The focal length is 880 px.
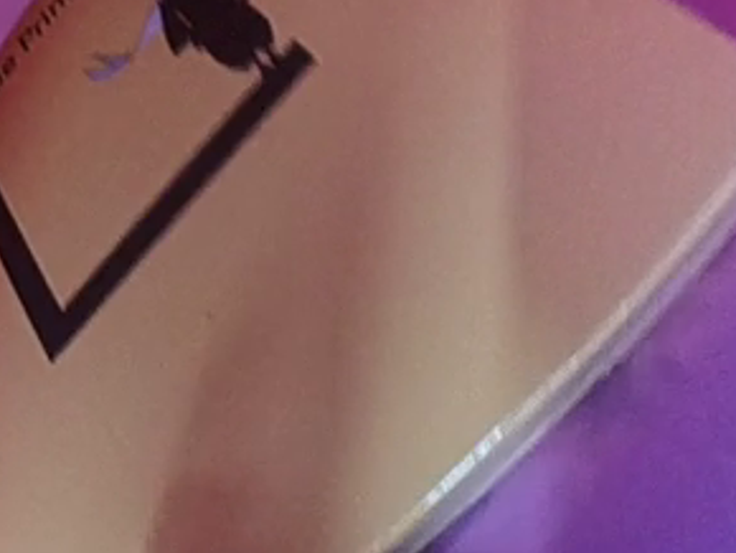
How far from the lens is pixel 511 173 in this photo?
0.326ft

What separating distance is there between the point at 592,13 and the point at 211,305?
60mm

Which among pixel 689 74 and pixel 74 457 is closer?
pixel 689 74

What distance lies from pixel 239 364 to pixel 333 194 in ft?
0.080

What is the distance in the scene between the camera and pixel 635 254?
0.302 feet

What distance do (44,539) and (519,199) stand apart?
0.080m

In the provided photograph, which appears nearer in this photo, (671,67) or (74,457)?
(671,67)

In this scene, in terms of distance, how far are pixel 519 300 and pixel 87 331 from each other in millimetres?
62

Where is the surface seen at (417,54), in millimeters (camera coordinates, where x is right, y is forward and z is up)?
(7, 108, 28)

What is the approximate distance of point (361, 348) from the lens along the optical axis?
10.2cm

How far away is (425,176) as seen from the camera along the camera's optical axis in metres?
0.104

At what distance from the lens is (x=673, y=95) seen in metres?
0.093

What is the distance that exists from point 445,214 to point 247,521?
1.72 inches

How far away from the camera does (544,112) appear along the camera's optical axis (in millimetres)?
99

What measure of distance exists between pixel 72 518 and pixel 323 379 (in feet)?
0.140

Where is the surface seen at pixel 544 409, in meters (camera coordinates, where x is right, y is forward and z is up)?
(0.019, 0.094, -0.015)

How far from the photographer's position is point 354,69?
11.2 centimetres

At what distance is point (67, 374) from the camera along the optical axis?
0.395 ft

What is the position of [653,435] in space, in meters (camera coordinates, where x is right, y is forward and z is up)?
(0.033, 0.095, -0.018)

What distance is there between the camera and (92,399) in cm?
11.8
